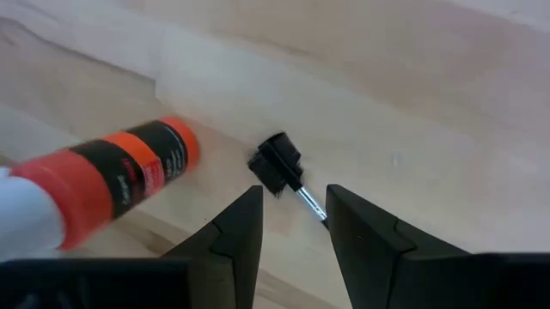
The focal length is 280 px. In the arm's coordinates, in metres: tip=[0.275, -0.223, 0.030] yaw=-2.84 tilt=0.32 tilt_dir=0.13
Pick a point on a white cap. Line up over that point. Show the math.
White cap: at (31, 219)
Spot straight below the gripper: (317, 167)
Error right in the picture ≈ -0.069 m
Error up in the picture ≈ 0.008 m (measured in the arm's xy plane; from this camera angle, the point appears below the landing spot)
Picture right, in the arm's axes = (cos(yaw), sin(yaw)) = (cos(-2.84), sin(-2.84)) = (-0.955, -0.297)
Picture up, in the arm's axes = (-sin(yaw), cos(yaw)) = (0.297, -0.955)
Move = error right × picture right + error up × picture up = -0.069 × (-0.955, -0.297) + 0.008 × (0.297, -0.955) = (0.068, 0.013) m
Target = tip + move = (0.275, -0.223) + (0.068, 0.013) = (0.343, -0.210) m
Length of the move = √(0.068² + 0.013²) = 0.069 m
Already lined up (within 0.02 m)? 0.069 ≥ 0.02, so no
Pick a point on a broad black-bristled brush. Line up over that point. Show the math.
Broad black-bristled brush: at (273, 162)
Spot straight below the gripper: (317, 167)
Error right in the picture ≈ -0.021 m
Error up in the picture ≈ 0.002 m
Picture right, in the arm's axes = (cos(yaw), sin(yaw)) = (cos(-2.84), sin(-2.84)) = (-0.955, -0.297)
Picture up, in the arm's axes = (-sin(yaw), cos(yaw)) = (0.297, -0.955)
Move = error right × picture right + error up × picture up = -0.021 × (-0.955, -0.297) + 0.002 × (0.297, -0.955) = (0.021, 0.004) m
Target = tip + move = (0.275, -0.223) + (0.021, 0.004) = (0.296, -0.219) m
Length of the move = √(0.021² + 0.004²) = 0.021 m
Already lined up (within 0.02 m)? 0.021 ≥ 0.02, so no
